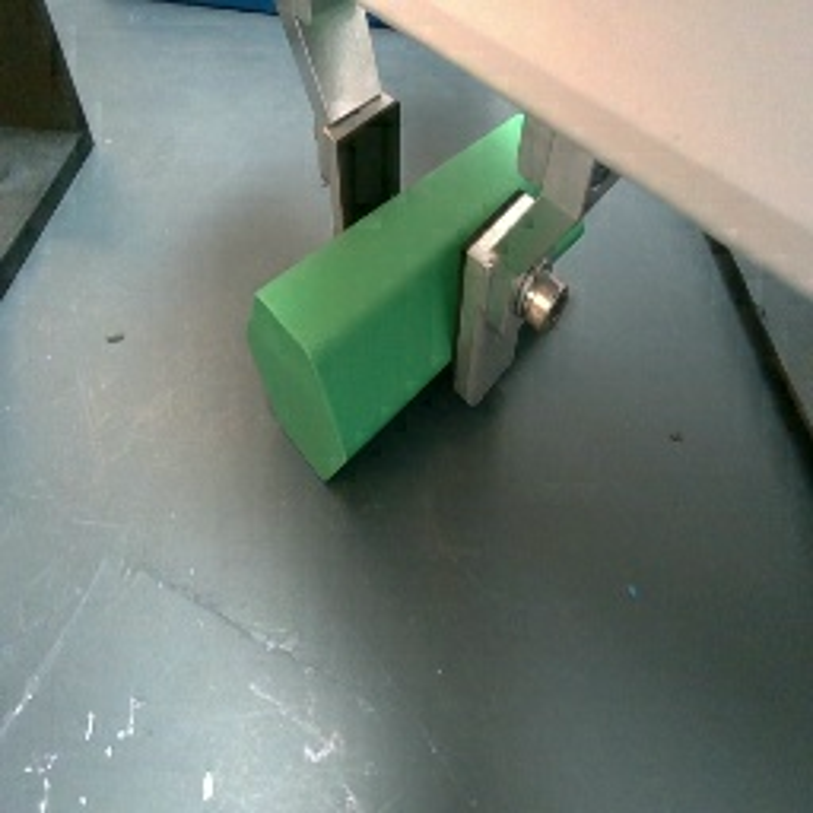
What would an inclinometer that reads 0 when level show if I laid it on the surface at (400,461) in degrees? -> 0
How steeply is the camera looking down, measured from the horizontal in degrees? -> 51
